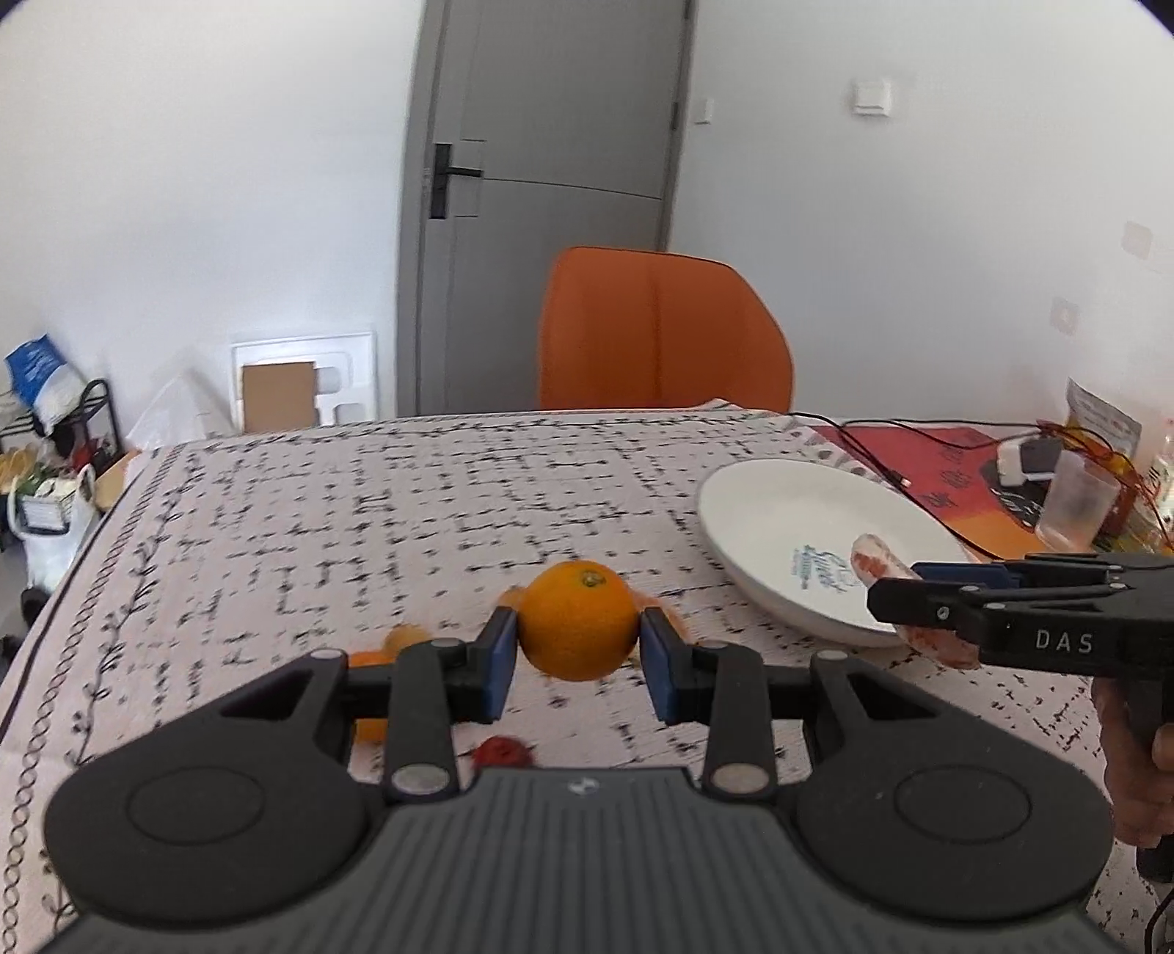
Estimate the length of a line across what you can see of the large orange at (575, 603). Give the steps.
Real size ~ 3.4 cm
Edge pixels: (572, 561), (583, 680)
Size in pixels = sqrt((583 - 572)**2 + (680 - 561)**2) = 120 px
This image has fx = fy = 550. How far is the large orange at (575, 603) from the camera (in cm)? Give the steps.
Distance = focal length * real size / size in pixels = 550 * 3.4 / 120 = 15.6 cm
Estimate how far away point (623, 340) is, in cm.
80.8
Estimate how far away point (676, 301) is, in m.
0.865
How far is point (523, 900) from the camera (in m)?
0.041
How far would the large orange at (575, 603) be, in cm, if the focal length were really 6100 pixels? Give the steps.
Distance = focal length * real size / size in pixels = 6100 * 3.4 / 120 = 172.8 cm
